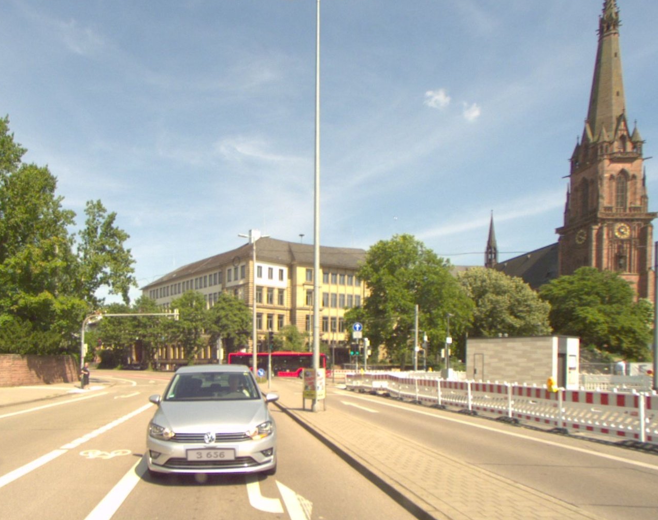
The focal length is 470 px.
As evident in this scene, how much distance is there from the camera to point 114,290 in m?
36.9

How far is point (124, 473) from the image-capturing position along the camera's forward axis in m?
6.43

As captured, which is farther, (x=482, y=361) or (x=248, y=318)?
(x=248, y=318)

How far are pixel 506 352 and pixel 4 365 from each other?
30.0m

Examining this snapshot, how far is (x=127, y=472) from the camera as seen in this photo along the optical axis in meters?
6.42

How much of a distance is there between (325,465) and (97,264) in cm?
3340

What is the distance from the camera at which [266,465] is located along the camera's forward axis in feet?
19.2

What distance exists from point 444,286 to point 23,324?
54150 mm

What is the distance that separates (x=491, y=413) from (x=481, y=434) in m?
3.75

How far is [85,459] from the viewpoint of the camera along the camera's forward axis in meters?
7.25

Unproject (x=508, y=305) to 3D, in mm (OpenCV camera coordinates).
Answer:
(23559, 6873, 72048)

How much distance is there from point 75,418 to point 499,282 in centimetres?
6864

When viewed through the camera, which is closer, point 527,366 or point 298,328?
point 527,366

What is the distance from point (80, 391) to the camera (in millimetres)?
27361

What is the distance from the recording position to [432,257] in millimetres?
73134

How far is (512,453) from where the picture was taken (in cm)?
921

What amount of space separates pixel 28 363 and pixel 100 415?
68.7 feet

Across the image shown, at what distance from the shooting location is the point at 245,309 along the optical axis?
235ft

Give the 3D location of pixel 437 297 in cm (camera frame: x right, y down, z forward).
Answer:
(1504, 593, 7527)

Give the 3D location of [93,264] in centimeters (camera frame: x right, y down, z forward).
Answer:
(-1996, 1, 3791)

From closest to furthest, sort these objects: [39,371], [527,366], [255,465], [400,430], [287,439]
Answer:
[255,465], [287,439], [400,430], [527,366], [39,371]

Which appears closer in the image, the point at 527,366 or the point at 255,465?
the point at 255,465

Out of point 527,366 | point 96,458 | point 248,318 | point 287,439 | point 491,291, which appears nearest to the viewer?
point 96,458
